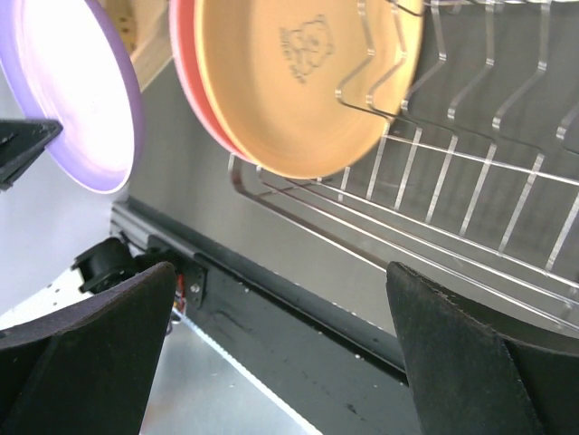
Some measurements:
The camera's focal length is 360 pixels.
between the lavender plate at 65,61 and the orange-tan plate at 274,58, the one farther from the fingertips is the lavender plate.
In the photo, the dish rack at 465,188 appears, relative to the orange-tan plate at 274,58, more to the right.
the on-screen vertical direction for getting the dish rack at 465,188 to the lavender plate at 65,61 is up
